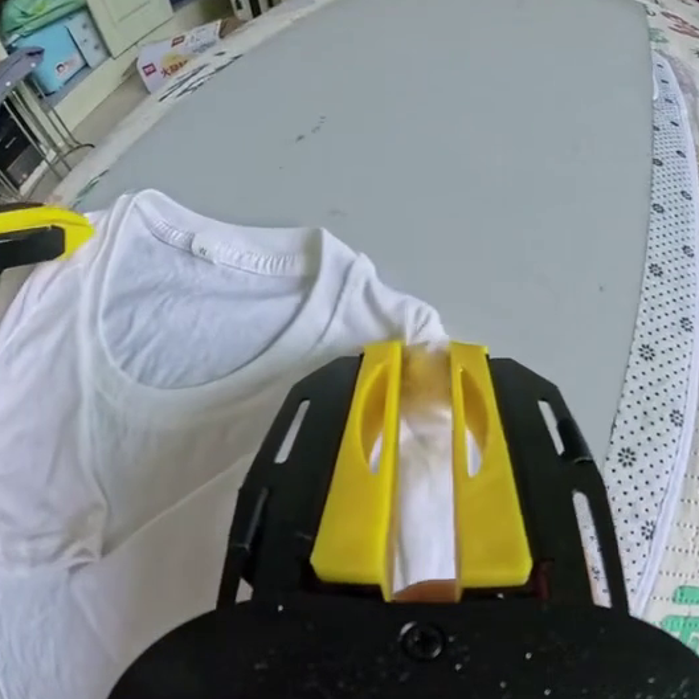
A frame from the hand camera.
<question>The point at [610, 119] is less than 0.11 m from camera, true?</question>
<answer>no</answer>
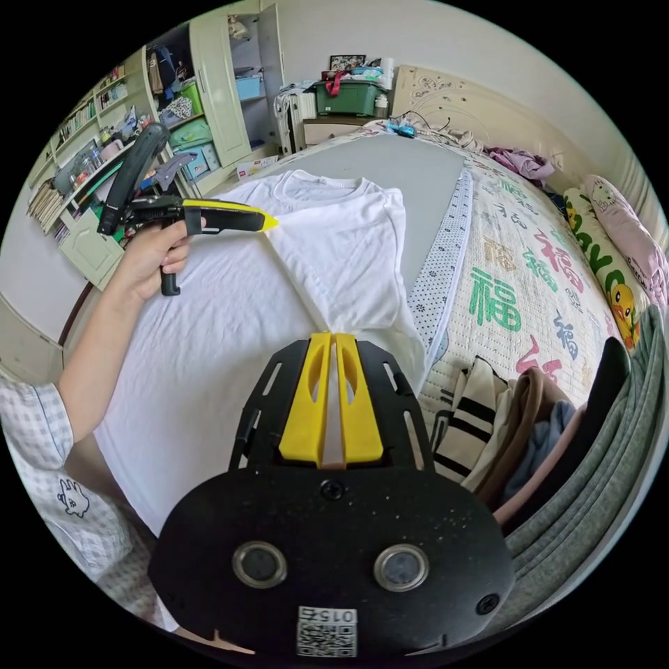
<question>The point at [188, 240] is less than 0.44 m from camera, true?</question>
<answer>yes</answer>
